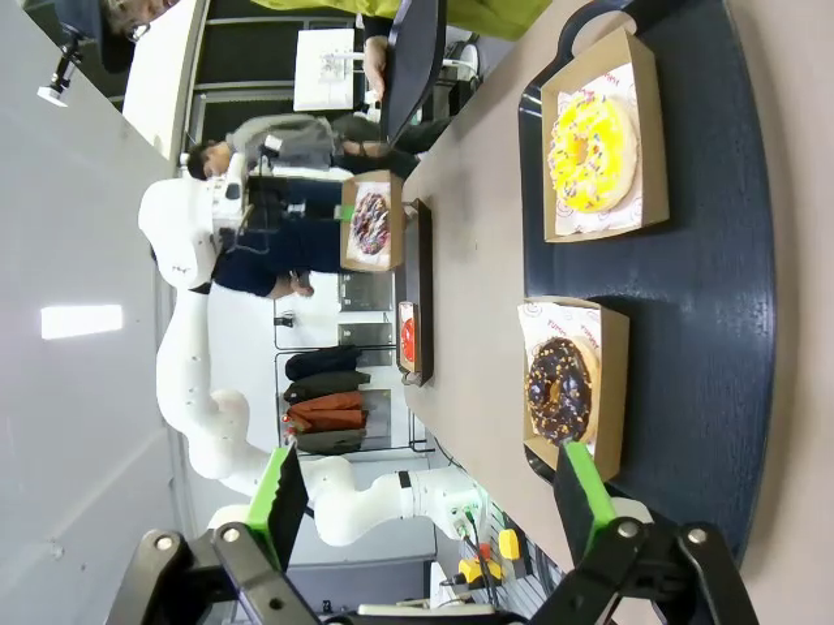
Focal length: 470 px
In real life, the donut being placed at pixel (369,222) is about 10 cm long.
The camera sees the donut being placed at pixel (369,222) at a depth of 71 cm.
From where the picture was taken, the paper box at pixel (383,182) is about 69 cm away.
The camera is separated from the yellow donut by 31 cm.
